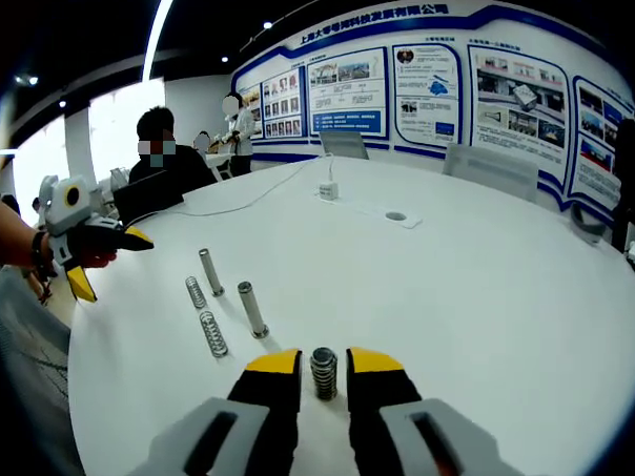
Question: How far does the camera sit from the surface at x=310, y=401? I need it in inches.
Answer: 5.1 in

Question: How far does the camera sit from the surface at x=389, y=306? I need it in inches.
Answer: 8.3 in

Question: How far does the camera sit from the surface at x=398, y=84? I need it in inches.
Answer: 66.2 in

